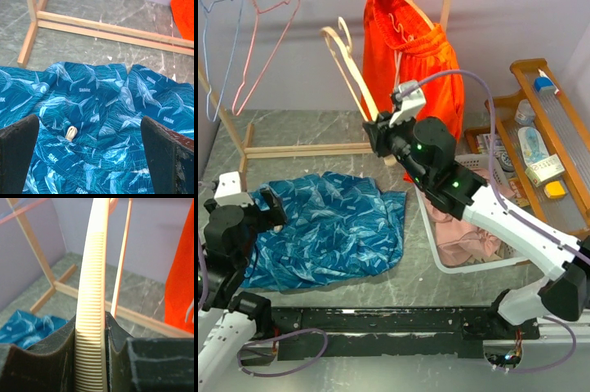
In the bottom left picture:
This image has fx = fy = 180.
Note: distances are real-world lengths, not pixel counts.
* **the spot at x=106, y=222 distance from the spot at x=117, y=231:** 0.541 m.
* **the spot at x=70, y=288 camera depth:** 0.645 m.
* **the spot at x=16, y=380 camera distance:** 0.041 m.
